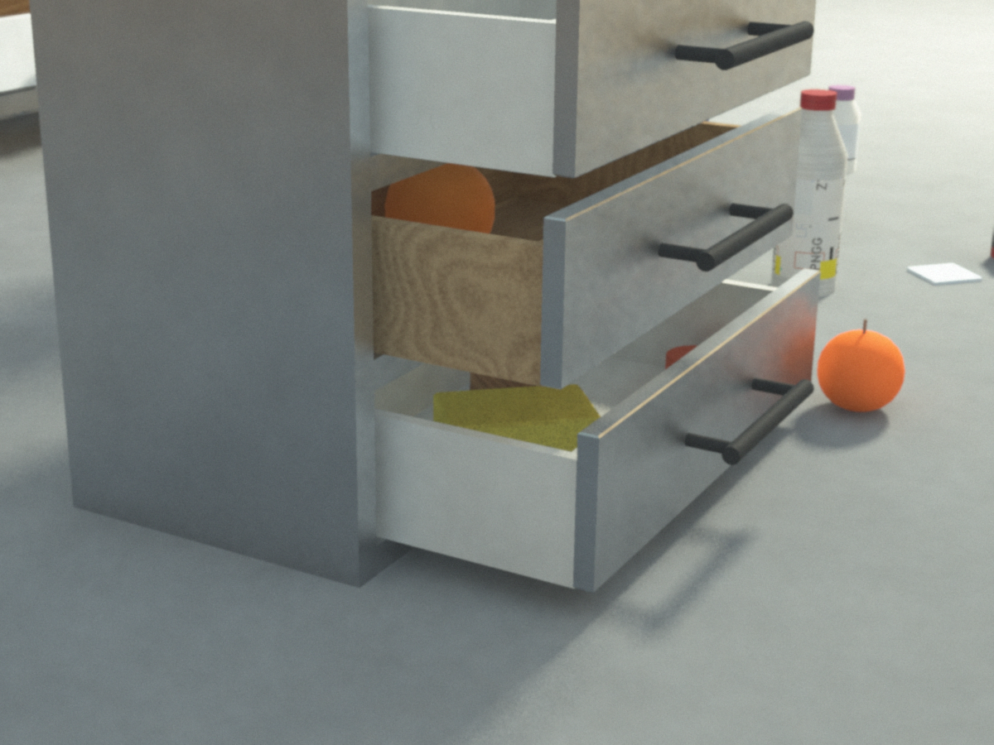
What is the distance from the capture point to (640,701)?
767mm

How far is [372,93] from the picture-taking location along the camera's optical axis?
31.80 inches

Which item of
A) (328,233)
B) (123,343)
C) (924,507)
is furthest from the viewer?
(924,507)

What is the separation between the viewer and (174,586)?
0.872 m

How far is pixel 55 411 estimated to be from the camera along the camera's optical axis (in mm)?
1111

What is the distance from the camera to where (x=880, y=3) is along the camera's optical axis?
3.271 meters

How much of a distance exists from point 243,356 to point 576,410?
225 mm

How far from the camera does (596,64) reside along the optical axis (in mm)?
763

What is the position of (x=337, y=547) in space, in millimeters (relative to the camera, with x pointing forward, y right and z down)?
(871, -86, 95)

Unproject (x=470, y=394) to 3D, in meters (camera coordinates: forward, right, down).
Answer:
(1.011, -0.017, 0.014)

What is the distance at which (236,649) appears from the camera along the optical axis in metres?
0.809

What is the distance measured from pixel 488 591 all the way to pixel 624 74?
0.284 metres

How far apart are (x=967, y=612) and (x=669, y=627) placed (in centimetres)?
16.1

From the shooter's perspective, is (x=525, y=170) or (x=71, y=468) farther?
(x=71, y=468)

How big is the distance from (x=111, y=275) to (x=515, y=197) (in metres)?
0.363

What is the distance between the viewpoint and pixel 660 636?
826mm

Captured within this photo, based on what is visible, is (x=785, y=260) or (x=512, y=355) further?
(x=785, y=260)
